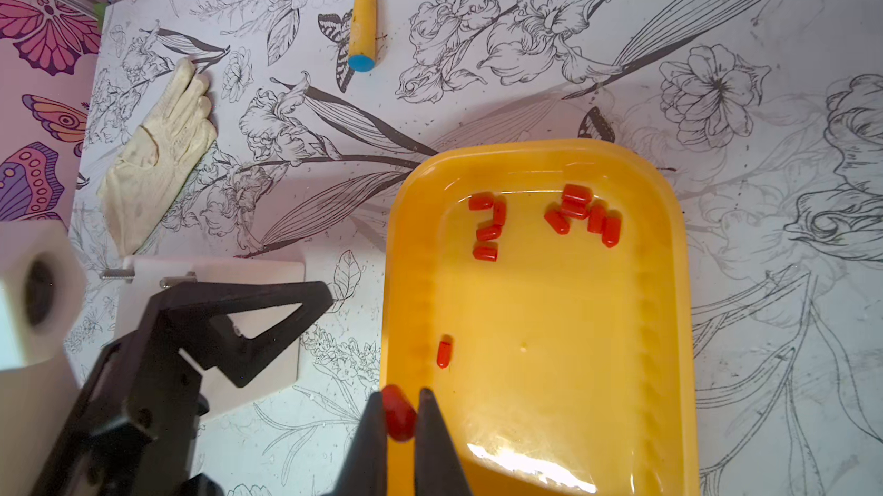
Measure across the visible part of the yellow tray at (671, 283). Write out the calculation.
Physical size: about 16.7 cm
Edges: (381, 347), (692, 332)
Size in the image = sqrt((692 - 381)^2 + (347 - 332)^2) = 311 px
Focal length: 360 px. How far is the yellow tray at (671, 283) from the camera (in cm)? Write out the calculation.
Depth = focal length * physical size / size in the image = 360 * 16.7 / 311 = 19.3 cm
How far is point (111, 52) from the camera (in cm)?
58.5
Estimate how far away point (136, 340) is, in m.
0.158
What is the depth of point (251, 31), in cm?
43.8
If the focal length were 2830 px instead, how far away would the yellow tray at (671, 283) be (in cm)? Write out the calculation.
Depth = focal length * physical size / size in the image = 2830 * 16.7 / 311 = 152.0 cm
